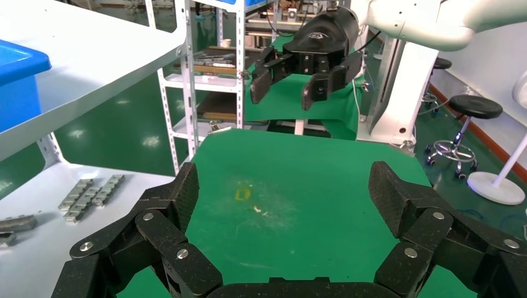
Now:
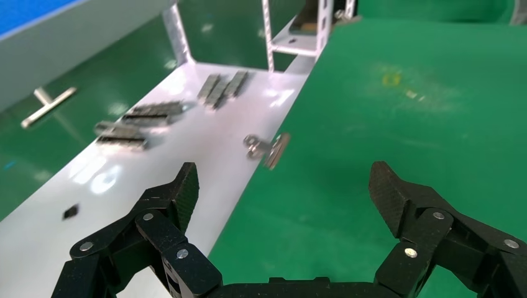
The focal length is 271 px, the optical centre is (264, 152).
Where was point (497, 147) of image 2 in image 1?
[315, 262]
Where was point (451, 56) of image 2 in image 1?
[294, 168]
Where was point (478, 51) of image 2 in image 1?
[314, 163]
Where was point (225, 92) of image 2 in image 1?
[94, 200]
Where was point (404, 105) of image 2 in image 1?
[249, 221]
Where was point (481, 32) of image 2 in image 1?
[319, 146]
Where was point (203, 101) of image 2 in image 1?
[65, 212]
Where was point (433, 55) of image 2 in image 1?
[281, 167]
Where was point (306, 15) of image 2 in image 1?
[207, 104]
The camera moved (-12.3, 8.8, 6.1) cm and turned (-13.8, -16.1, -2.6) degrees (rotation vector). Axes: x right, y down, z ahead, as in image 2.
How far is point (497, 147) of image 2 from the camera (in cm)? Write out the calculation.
Same point in image 1: (315, 262)
Lens distortion: small
Corrected for the turn = (315, 262) rotated by (13.8, 16.1, 2.6) degrees = (390, 202)
Disparity in x = 390 - 497 = -107 px
Pixels from centre = 390 - 264 = 126 px
Depth = (focal length × move right - pixels from centre × move ahead) / disparity = (271 × (-12.3) - 126 × 6.1) / (-107) = (-3333.3 - 768.6) / (-107) = -4101.9 / (-107) = 38.3 cm
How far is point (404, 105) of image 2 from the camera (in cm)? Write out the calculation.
Same point in image 1: (249, 221)
Lens distortion: small
Corrected for the turn = (249, 221) rotated by (13.8, 16.1, 2.6) degrees = (324, 156)
Disparity in x = 324 - 404 = -80 px
Pixels from centre = 324 - 264 = 60 px
Depth = (focal length × move right - pixels from centre × move ahead) / disparity = (271 × (-12.3) - 60 × 6.1) / (-80) = (-3333.3 - 366) / (-80) = -3699.3 / (-80) = 46.2 cm
